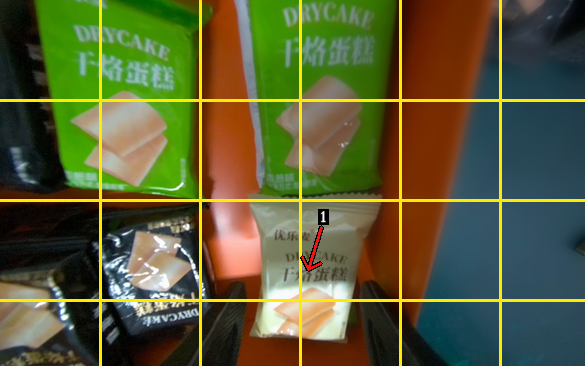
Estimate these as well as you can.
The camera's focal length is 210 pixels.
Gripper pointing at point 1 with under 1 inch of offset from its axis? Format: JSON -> {"result": true}
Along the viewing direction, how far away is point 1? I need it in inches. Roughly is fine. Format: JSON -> {"result_in": 4}
